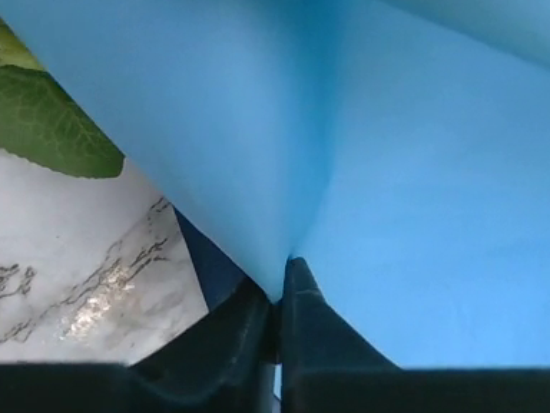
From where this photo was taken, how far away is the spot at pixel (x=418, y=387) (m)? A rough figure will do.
0.03 m

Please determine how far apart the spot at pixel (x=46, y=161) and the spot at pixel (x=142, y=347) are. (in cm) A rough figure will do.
8 cm

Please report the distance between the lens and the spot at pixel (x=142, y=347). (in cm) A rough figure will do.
17 cm

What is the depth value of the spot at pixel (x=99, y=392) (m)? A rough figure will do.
0.03 m

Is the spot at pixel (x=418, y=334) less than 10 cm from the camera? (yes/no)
no

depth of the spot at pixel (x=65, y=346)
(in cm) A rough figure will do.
16 cm

